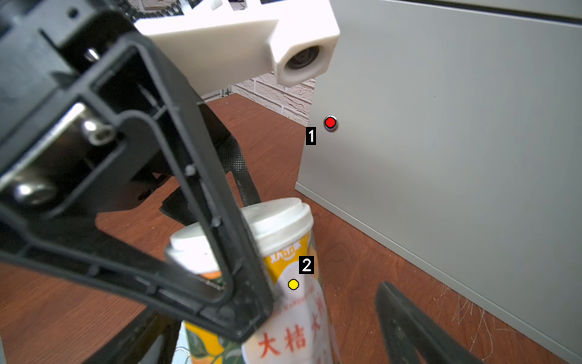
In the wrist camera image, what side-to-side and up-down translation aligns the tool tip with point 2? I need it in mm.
6 right, then 27 up

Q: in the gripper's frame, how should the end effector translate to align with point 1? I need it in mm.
89 right, then 12 up

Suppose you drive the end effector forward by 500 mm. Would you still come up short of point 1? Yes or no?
no

